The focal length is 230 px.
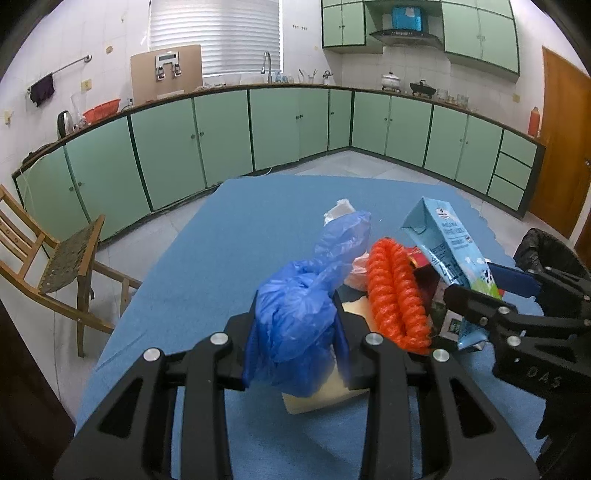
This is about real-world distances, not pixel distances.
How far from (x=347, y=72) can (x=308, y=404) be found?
3.460m

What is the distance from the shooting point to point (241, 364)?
0.067 metres

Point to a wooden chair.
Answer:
[48,254]

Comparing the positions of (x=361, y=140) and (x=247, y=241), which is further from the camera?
(x=361, y=140)

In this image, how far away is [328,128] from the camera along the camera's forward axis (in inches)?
83.54

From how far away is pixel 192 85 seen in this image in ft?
3.999

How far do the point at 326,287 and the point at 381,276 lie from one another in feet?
0.291

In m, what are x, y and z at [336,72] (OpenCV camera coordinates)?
(0.526, -2.301, 2.429)

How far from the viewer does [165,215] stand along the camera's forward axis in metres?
1.368

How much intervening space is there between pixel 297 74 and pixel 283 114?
954 millimetres

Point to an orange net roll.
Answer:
(397,295)

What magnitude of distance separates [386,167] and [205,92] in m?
1.753

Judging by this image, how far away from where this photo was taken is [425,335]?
13.1 centimetres

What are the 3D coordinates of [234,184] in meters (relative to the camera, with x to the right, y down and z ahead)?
(-0.136, -0.124, 0.467)

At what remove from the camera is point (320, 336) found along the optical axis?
91mm

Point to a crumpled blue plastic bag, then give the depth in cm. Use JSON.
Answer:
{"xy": [307, 295], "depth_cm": 9.4}

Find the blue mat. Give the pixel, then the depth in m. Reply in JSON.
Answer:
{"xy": [222, 240], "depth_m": 0.312}

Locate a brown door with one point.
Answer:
(562, 147)

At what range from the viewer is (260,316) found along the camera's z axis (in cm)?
9.3

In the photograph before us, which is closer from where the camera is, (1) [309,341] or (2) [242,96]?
(1) [309,341]

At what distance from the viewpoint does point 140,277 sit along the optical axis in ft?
2.991

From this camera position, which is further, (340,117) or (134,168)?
(340,117)
